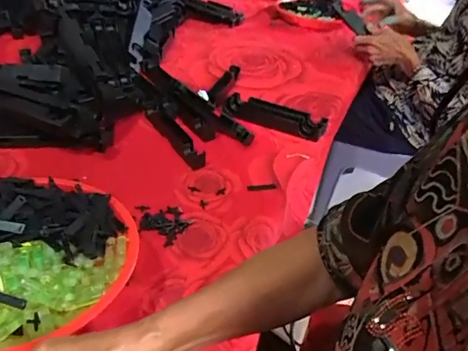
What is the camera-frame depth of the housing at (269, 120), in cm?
84.9
